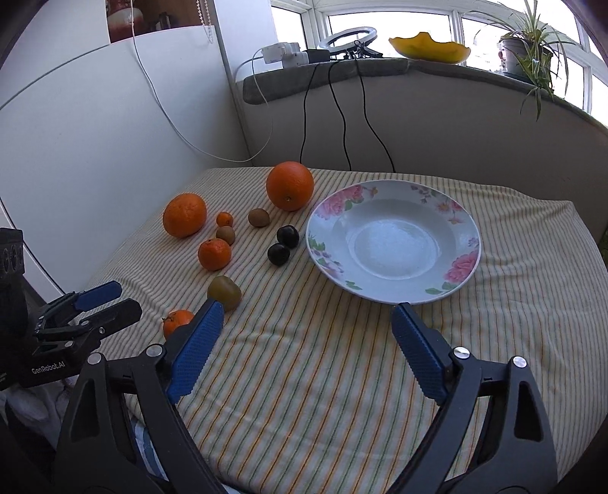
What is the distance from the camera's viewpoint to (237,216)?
13.09 inches

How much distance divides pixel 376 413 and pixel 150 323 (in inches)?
9.21

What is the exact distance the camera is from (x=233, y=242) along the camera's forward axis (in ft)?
0.933

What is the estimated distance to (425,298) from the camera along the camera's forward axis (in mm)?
151

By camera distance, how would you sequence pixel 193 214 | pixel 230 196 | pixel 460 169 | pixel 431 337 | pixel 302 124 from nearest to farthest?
pixel 431 337 → pixel 193 214 → pixel 230 196 → pixel 460 169 → pixel 302 124

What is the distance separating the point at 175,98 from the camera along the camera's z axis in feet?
1.276

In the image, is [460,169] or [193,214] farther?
[460,169]

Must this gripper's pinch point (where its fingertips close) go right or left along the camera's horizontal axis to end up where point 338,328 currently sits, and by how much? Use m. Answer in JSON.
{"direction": "right", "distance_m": 0.025}

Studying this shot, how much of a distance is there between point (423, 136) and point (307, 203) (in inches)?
12.33

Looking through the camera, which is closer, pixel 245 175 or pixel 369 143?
pixel 245 175

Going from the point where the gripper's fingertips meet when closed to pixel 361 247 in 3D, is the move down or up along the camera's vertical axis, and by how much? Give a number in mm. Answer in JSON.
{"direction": "up", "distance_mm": 29}

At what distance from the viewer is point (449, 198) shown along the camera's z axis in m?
0.225

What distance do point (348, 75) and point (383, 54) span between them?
0.187m

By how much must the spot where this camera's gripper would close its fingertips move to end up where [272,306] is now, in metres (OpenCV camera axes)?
(-0.030, 0.023, 0.074)

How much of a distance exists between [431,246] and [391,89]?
35.1cm

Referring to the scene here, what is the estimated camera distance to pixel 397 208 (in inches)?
10.20

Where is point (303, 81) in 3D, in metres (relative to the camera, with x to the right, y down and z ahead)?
(-0.004, -0.353, 0.435)

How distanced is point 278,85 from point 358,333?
0.540 meters

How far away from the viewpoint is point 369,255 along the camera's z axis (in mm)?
226

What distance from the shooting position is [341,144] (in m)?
0.495

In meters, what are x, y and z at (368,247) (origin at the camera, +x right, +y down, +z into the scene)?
(0.066, 0.007, 0.234)

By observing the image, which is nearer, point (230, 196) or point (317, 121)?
point (230, 196)

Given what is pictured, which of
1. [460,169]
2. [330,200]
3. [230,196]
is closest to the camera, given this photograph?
[330,200]

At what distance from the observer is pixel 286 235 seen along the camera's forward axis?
256 mm

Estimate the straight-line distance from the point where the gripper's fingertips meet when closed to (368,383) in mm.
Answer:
78

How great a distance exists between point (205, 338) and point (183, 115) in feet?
1.717

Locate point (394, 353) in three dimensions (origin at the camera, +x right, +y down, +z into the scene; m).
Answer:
(0.066, 0.084, 0.149)
